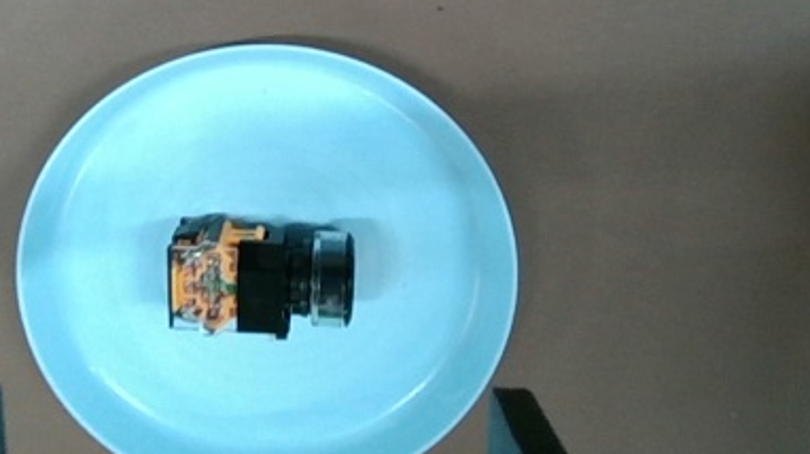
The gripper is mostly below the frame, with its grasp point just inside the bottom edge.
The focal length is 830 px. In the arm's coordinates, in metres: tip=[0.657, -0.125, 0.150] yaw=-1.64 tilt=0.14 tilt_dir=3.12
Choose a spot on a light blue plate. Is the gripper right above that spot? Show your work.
Light blue plate: at (255, 132)
Going straight down, the gripper lands at: (266, 192)
Gap right in the image ≈ -0.004 m
Gap up in the image ≈ 0.024 m
Image right, in the arm's axes = (cos(yaw), sin(yaw)) = (cos(-1.64), sin(-1.64)) = (-0.069, -0.998)
Image up, in the arm's axes = (-sin(yaw), cos(yaw)) = (0.998, -0.069)
Move = gap right × image right + gap up × image up = -0.004 × (-0.069, -0.998) + 0.024 × (0.998, -0.069) = (0.024, 0.002) m
Target = tip + move = (0.657, -0.125) + (0.024, 0.002) = (0.681, -0.123) m
Distance to move = √(0.024² + 0.002²) = 0.024 m
Lined up (within 0.02 m)? 0.024 ≥ 0.02, so no
